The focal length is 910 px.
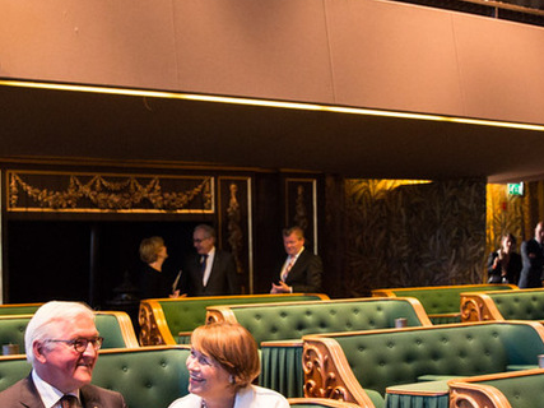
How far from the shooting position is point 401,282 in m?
12.5

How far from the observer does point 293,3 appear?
7279mm

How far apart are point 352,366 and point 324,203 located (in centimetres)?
636

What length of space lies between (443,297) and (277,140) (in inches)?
87.1

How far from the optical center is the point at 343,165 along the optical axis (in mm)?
10697

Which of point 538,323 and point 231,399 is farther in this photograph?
point 538,323

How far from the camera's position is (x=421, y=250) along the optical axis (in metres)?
12.5

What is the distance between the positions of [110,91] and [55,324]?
4.31 meters

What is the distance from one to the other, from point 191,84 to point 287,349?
247cm

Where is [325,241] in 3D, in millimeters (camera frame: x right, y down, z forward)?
(651, 465, 11082)

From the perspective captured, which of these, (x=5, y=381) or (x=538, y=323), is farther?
(x=538, y=323)

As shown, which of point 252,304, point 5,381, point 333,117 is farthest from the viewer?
point 333,117

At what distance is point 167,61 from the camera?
649cm

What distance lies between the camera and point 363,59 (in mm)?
7573

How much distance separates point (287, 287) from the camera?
7.54 meters

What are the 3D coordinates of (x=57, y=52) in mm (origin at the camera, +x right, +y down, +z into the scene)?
(-1420, -995, 6065)

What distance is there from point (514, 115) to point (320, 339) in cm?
458

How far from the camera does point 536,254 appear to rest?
10.2 m

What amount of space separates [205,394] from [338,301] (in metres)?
3.93

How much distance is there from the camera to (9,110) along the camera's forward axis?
676 cm

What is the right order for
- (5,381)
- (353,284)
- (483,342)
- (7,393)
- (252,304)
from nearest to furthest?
1. (7,393)
2. (5,381)
3. (483,342)
4. (252,304)
5. (353,284)

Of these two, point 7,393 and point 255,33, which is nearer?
point 7,393

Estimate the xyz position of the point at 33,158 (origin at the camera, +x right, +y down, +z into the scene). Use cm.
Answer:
(-246, -46, 933)
